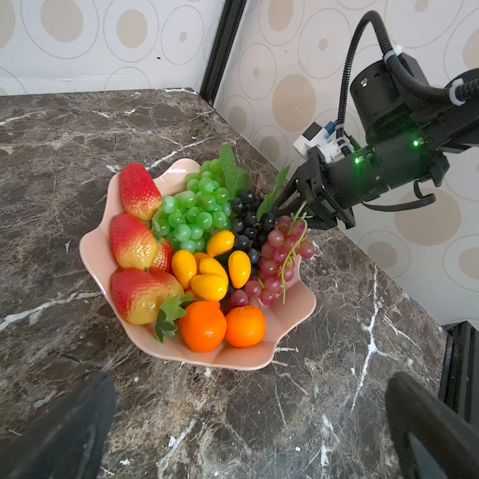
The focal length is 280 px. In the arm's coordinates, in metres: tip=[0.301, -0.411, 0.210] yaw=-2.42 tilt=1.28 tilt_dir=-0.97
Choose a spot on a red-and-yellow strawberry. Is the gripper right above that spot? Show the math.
Red-and-yellow strawberry: pixel (160, 265)
Spot straight below the gripper: (149, 473)
Gap right in the image ≈ -0.034 m, after correcting for the viewing angle (in raw pixels, the point is right of the landing spot)
Gap up in the image ≈ 0.147 m
Image right, in the arm's axes = (cos(yaw), sin(yaw)) = (cos(-2.42), sin(-2.42)) = (-0.751, -0.661)
Image up, in the arm's axes = (-sin(yaw), cos(yaw)) = (0.661, -0.751)
Move = gap right × image right + gap up × image up = -0.034 × (-0.751, -0.661) + 0.147 × (0.661, -0.751) = (0.123, -0.088) m
New position = tip + move = (0.301, -0.411) + (0.123, -0.088) = (0.424, -0.499) m
Distance to move = √(0.123² + (-0.088)²) = 0.151 m
Lined up (within 0.02 m)? 0.151 ≥ 0.02, so no
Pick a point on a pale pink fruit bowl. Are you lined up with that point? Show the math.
Pale pink fruit bowl: pixel (287, 314)
Spot straight below the gripper: (149, 473)
Gap right in the image ≈ 0.108 m
Gap up in the image ≈ 0.126 m
Image right, in the arm's axes = (cos(yaw), sin(yaw)) = (cos(-2.42), sin(-2.42)) = (-0.751, -0.661)
Image up, in the arm's axes = (-sin(yaw), cos(yaw)) = (0.661, -0.751)
Move = gap right × image right + gap up × image up = 0.108 × (-0.751, -0.661) + 0.126 × (0.661, -0.751) = (0.002, -0.166) m
New position = tip + move = (0.301, -0.411) + (0.002, -0.166) = (0.303, -0.577) m
Distance to move = √(0.002² + (-0.166)²) = 0.166 m
Lined up (within 0.02 m)? 0.166 ≥ 0.02, so no
